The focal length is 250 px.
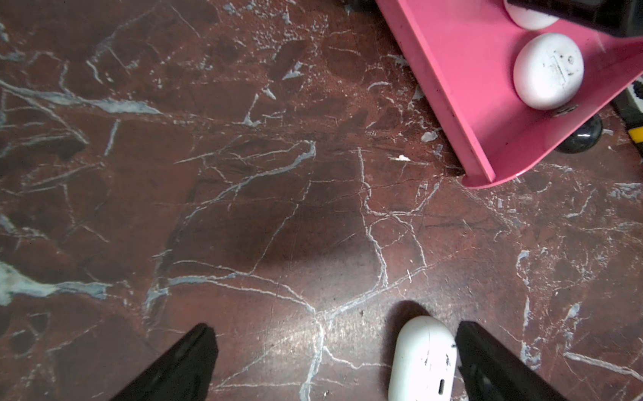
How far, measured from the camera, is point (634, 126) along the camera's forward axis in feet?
0.649

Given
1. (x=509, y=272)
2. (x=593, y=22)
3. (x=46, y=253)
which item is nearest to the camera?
(x=593, y=22)

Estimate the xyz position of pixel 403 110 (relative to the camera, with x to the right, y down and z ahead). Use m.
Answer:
(0.060, -0.062, 0.180)

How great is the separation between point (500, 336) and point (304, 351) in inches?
5.83

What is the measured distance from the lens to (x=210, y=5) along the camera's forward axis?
0.165m

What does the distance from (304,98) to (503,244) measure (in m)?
0.181

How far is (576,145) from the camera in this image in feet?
0.537

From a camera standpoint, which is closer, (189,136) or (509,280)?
(189,136)

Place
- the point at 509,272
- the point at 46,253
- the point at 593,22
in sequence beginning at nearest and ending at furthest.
the point at 593,22, the point at 46,253, the point at 509,272

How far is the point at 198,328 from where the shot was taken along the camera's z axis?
0.092m

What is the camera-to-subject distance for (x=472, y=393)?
86 mm

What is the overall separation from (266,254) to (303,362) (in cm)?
7.1

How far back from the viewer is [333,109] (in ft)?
0.572

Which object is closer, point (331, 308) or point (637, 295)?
point (331, 308)

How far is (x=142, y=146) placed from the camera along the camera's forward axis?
0.529ft

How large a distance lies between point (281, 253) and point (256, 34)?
5.40 inches

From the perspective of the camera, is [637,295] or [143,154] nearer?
[143,154]

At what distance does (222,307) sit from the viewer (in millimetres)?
167

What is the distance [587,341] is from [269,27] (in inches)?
13.15

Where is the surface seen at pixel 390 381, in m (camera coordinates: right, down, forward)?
(0.046, 0.112, 0.171)

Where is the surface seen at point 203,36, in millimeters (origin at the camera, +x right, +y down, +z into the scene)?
(-75, -99, 164)

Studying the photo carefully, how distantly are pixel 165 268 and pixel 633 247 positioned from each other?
14.43 inches

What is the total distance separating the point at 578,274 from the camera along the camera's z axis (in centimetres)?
19.9
